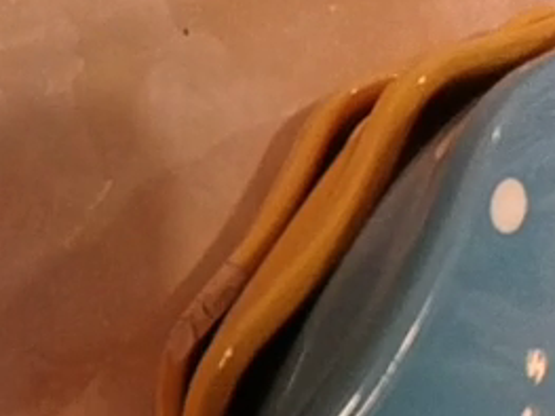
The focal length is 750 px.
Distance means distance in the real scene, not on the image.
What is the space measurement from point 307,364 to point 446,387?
0.029m

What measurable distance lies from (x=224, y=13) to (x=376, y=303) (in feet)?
0.266

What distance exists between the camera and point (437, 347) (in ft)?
0.311

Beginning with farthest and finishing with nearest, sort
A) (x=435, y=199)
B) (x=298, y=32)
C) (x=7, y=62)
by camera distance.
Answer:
(x=298, y=32) → (x=7, y=62) → (x=435, y=199)

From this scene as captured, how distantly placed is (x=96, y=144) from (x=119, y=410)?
4.9cm

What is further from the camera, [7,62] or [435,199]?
[7,62]

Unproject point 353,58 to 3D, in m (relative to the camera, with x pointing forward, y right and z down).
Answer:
(0.147, 0.015, -0.030)

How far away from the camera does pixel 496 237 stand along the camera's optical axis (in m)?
0.098

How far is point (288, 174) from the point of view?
143 mm

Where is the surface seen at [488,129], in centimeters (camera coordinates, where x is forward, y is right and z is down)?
(7.2, 2.1, -0.8)

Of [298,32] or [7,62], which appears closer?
[7,62]

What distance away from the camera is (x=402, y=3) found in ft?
0.494

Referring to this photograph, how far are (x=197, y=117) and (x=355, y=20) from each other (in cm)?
3.9

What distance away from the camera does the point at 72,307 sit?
12.9cm

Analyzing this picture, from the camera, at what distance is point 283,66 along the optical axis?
14.1 cm

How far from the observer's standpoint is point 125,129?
13.0cm

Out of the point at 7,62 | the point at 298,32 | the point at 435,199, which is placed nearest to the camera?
the point at 435,199

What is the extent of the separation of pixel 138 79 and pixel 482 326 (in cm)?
7.3

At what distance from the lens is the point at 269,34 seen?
14.0 cm

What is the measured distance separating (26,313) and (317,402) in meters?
0.074

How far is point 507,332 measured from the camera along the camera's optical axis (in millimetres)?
103

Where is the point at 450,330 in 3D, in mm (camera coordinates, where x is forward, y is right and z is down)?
(96, 23, 16)
